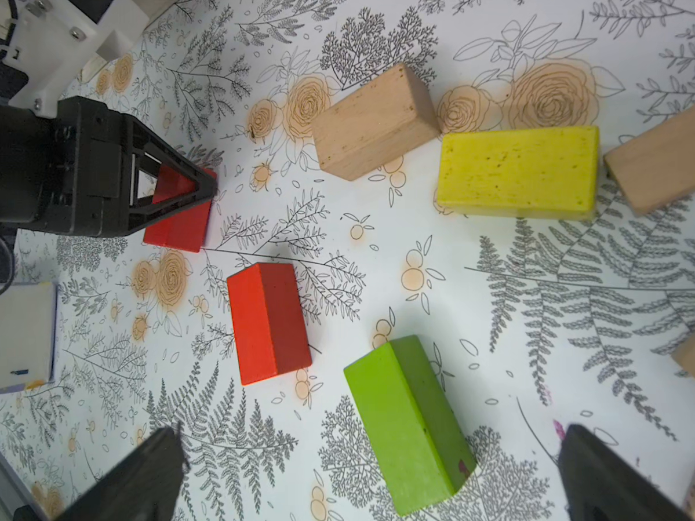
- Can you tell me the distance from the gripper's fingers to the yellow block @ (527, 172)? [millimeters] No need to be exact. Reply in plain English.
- Straight-line range from the fingertips to the yellow block @ (527, 172): 110 millimeters.
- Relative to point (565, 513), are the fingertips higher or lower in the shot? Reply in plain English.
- In the shot, the fingertips appear higher than point (565, 513).
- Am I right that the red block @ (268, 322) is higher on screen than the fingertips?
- Yes.
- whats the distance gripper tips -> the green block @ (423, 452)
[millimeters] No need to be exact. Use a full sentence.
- The Euclidean distance from the gripper fingertips to the green block @ (423, 452) is 79 millimeters.
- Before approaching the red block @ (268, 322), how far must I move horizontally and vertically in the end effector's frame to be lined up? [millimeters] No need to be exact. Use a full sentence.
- The alignment correction needed for the red block @ (268, 322) in gripper coordinates is 55 millimeters to the left and 54 millimeters down.
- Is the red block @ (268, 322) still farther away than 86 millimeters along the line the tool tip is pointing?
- yes
